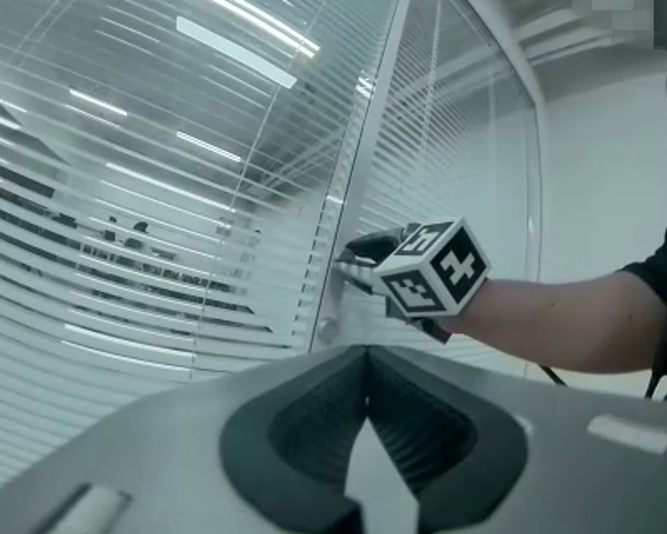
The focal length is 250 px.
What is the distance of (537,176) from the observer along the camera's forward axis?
0.849m

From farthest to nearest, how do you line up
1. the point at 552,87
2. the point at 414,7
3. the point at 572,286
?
the point at 552,87 → the point at 414,7 → the point at 572,286

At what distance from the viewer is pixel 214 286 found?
32.3 cm

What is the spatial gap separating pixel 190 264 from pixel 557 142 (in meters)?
1.462

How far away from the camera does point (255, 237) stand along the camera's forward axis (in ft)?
1.131

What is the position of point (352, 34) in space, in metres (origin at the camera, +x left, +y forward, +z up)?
(-0.023, 0.370, 0.456)

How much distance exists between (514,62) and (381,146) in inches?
36.75

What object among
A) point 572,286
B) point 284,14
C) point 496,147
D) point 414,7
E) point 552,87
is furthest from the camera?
point 552,87

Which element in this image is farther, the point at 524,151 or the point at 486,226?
the point at 524,151

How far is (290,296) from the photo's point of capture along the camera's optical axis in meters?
0.378

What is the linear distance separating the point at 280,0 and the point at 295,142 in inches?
10.84

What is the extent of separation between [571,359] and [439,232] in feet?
0.582

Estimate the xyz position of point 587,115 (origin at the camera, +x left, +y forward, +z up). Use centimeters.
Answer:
(-120.2, 69.5, 68.3)

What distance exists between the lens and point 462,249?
7.88 inches

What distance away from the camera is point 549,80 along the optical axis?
2.683 feet

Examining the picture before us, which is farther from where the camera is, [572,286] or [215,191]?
[215,191]

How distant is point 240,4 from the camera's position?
0.265m

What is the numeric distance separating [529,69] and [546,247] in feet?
3.028

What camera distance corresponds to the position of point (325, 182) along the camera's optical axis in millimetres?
387

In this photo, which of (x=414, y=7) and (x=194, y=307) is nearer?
(x=194, y=307)

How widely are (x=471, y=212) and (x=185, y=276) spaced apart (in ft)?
2.052

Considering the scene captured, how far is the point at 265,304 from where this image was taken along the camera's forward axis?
0.360 m

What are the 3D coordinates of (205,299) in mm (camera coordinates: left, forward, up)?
(165, 319, -45)
